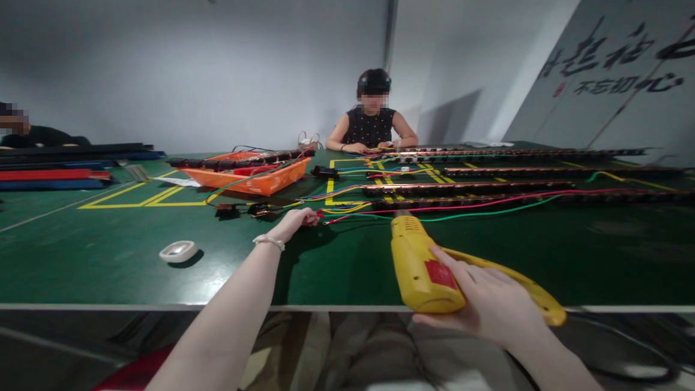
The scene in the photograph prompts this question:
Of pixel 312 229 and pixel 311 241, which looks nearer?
pixel 311 241

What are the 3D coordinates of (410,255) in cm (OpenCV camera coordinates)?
(8.9, 11.5, 27.8)

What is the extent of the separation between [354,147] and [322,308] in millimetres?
988

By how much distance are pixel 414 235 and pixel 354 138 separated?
3.928 feet

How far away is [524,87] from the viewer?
2.571 metres

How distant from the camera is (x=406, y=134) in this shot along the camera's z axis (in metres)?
1.287

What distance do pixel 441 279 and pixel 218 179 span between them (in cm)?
74.3

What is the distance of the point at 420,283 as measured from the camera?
231 mm

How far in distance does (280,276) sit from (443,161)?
2.915 feet

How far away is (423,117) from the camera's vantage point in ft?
8.851

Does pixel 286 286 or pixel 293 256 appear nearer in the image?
pixel 286 286

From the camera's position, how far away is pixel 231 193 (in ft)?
2.113

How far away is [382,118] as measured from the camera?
129.4cm

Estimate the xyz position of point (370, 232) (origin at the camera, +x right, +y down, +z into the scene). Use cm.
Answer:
(4.9, 10.8, 41.9)

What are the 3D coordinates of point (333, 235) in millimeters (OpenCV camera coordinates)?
(-32, 116, 410)

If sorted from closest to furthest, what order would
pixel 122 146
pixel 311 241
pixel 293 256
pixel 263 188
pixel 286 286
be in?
pixel 286 286 < pixel 293 256 < pixel 311 241 < pixel 263 188 < pixel 122 146

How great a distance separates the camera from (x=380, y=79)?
3.568 feet

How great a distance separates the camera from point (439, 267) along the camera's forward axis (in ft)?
0.805

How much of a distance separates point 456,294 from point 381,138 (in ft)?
4.341

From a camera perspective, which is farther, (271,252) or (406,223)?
(406,223)

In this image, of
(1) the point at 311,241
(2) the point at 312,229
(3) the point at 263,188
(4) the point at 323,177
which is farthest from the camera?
(4) the point at 323,177

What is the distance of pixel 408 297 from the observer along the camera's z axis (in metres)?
0.235

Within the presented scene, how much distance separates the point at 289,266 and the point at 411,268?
0.655ft
